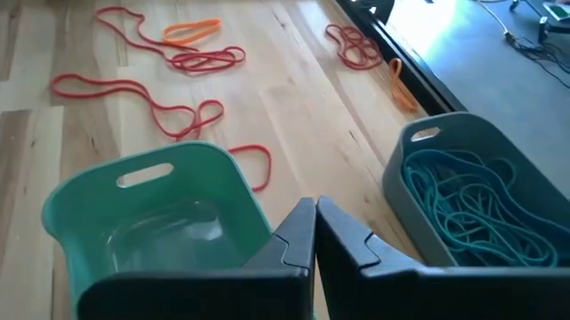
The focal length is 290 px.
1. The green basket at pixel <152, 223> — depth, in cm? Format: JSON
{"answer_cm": 20.5}
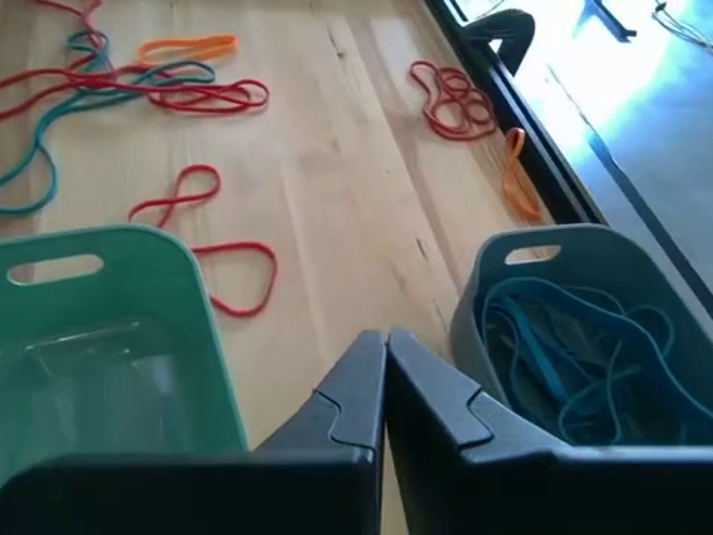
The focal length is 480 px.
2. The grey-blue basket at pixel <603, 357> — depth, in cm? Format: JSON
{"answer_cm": 25.8}
